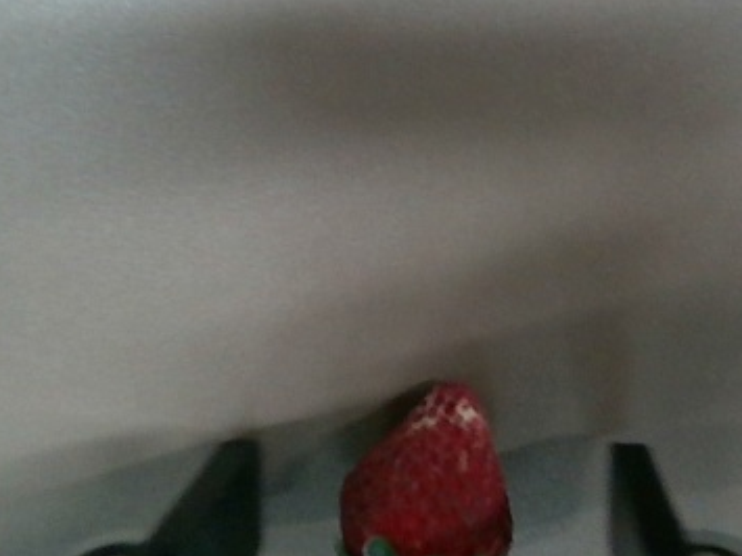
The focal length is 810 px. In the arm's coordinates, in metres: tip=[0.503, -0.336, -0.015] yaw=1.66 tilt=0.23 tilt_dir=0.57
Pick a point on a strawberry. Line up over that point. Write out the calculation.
Strawberry: pixel (425, 508)
Spot straight below the gripper: (434, 478)
Offset right in the picture ≈ -0.002 m
Offset up in the picture ≈ 0.018 m, ignoring height (the point only appears below the landing spot because of the viewpoint)
Picture right, in the arm's axes = (cos(yaw), sin(yaw)) = (cos(1.66), sin(1.66)) = (-0.089, 0.996)
Picture up, in the arm's axes = (-sin(yaw), cos(yaw)) = (-0.996, -0.089)
Move = offset right · picture right + offset up · picture up = -0.002 · (-0.089, 0.996) + 0.018 · (-0.996, -0.089) = (-0.018, -0.004) m
New position = tip + move = (0.503, -0.336) + (-0.018, -0.004) = (0.485, -0.340) m
Length of the move = √((-0.018)² + (-0.004)²) = 0.018 m
Lined up before the move (within 0.02 m)? 0.018 < 0.02, so yes
